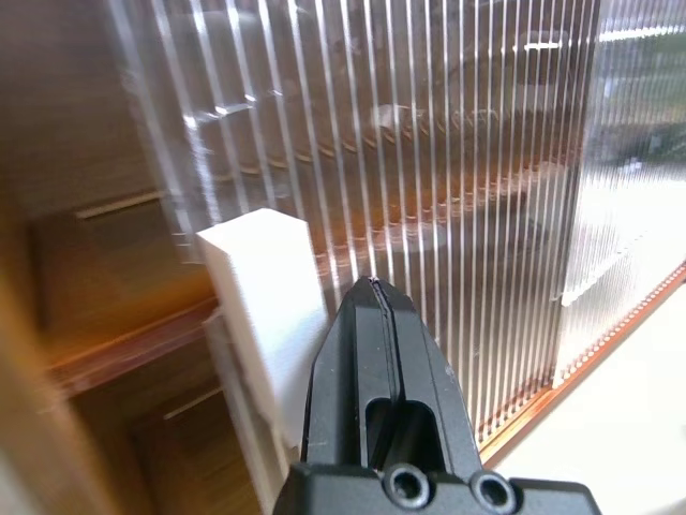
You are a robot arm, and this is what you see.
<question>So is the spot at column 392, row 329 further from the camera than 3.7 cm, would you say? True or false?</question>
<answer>True</answer>
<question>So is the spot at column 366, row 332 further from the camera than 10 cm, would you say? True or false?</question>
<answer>False</answer>
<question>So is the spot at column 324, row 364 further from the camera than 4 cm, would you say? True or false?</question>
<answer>True</answer>
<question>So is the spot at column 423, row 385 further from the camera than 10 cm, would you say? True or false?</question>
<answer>False</answer>
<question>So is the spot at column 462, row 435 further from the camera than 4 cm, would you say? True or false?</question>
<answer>True</answer>
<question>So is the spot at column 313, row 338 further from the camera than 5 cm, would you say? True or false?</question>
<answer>True</answer>
